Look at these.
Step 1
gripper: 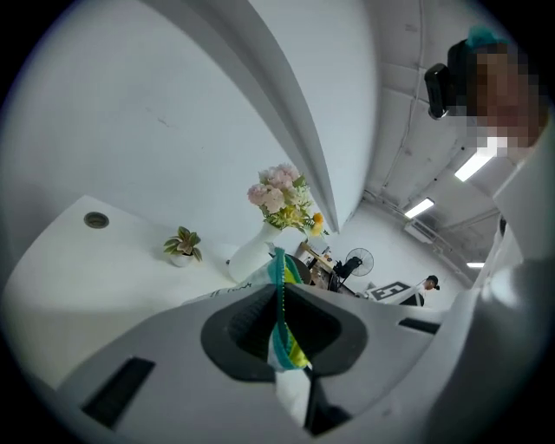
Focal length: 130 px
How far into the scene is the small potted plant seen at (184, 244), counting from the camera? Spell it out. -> Twenty-five centimetres.
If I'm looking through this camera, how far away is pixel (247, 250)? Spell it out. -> Thirty-six centimetres.
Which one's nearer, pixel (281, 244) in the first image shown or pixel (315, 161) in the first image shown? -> Pixel (315, 161) in the first image shown.
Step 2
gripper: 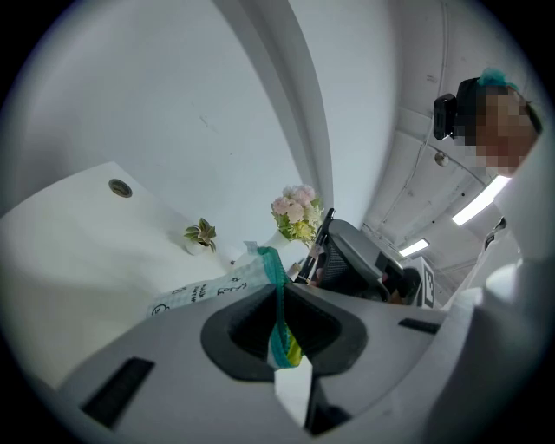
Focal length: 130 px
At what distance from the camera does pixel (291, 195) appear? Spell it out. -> Thirty-two centimetres.
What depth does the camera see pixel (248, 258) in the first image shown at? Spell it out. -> Thirty-five centimetres.
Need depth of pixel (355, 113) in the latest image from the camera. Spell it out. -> Fifty-seven centimetres.
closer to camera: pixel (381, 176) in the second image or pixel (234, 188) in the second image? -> Pixel (234, 188) in the second image.
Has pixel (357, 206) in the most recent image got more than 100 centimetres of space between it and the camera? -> Yes.
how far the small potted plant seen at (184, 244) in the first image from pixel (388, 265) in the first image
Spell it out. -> Five hundred thirty-four centimetres.
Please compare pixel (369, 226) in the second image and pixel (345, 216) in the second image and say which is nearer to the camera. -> Pixel (345, 216) in the second image.
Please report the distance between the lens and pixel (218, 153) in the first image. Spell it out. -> Forty-nine centimetres.
